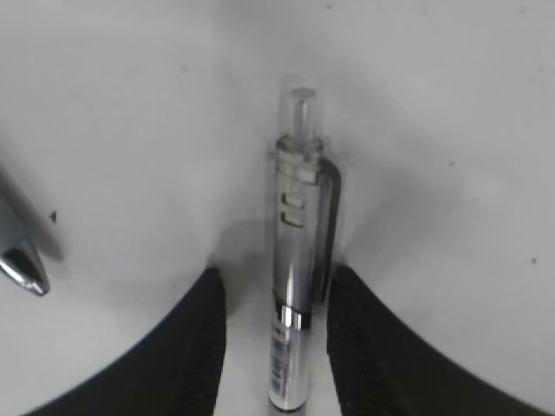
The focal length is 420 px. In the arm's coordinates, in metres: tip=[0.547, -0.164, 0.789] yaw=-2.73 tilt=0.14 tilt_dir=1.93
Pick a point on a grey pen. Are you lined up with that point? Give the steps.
Grey pen: pixel (307, 178)
Going straight down, the gripper lands at: (275, 280)
Gap right in the picture ≈ 0.007 m
Gap up in the picture ≈ 0.038 m
Picture right, in the arm's axes = (cos(yaw), sin(yaw)) = (cos(-2.73), sin(-2.73)) = (-0.916, -0.400)
Picture up, in the arm's axes = (-sin(yaw), cos(yaw)) = (0.400, -0.916)
Move = gap right × picture right + gap up × picture up = 0.007 × (-0.916, -0.400) + 0.038 × (0.400, -0.916) = (0.009, -0.038) m
New position = tip + move = (0.547, -0.164) + (0.009, -0.038) = (0.556, -0.202) m
Length of the move = √(0.009² + (-0.038)²) = 0.039 m
Lined up (within 0.02 m)? 0.039 ≥ 0.02, so no
